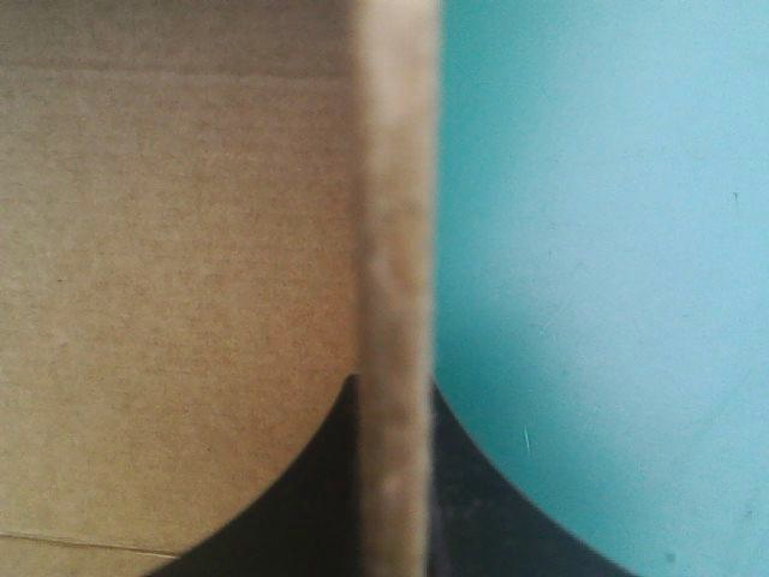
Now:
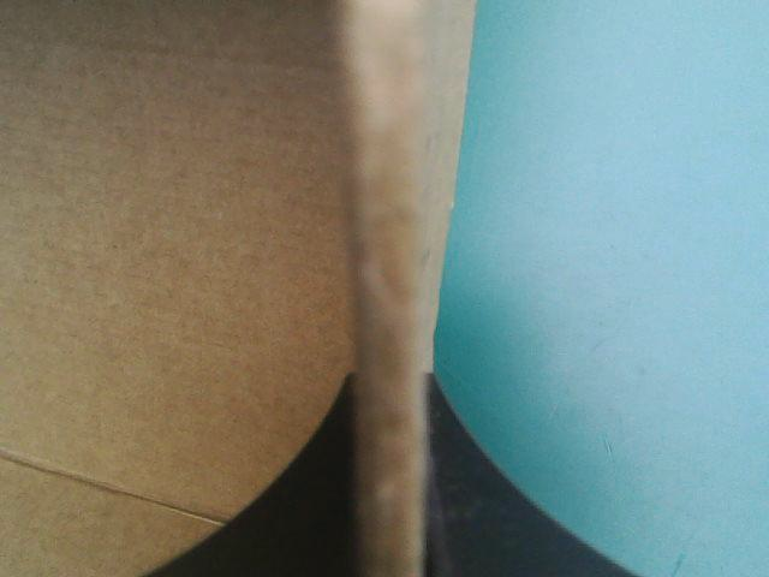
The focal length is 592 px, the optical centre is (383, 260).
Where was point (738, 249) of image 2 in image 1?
[651, 265]
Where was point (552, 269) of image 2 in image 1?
[483, 276]
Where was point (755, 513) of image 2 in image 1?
[646, 510]
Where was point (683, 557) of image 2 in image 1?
hidden
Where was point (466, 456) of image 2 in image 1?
on the gripper
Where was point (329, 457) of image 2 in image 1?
on the gripper
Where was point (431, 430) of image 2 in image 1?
on the gripper
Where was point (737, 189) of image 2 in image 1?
[655, 209]
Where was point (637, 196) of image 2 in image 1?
[565, 212]
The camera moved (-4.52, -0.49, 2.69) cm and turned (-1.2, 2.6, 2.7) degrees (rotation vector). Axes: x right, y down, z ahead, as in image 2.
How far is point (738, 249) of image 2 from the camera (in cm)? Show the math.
In image 1: (651, 265)
Lens distortion: small
Without the rotation = (651, 265) rotated by (1.2, -2.6, -2.7) degrees = (619, 241)
Shift in x = 619 - 738 = -119 px
Pixels from centre = 619 - 383 = 236 px
Depth = (focal length × move right - pixels from centre × move ahead) / shift = (592 × (-4.52) - 236 × 2.69) / (-119) = (-2675.84 - 634.84) / (-119) = -3310.68 / (-119) = 27.8 cm
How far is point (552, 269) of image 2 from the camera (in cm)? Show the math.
In image 1: (483, 276)
Lens distortion: small
Without the rotation = (483, 276) rotated by (1.2, -2.6, -2.7) degrees = (456, 259)
Shift in x = 456 - 552 = -96 px
Pixels from centre = 456 - 383 = 73 px
Depth = (focal length × move right - pixels from centre × move ahead) / shift = (592 × (-4.52) - 73 × 2.69) / (-96) = (-2675.84 - 196.37) / (-96) = -2872.21 / (-96) = 29.9 cm
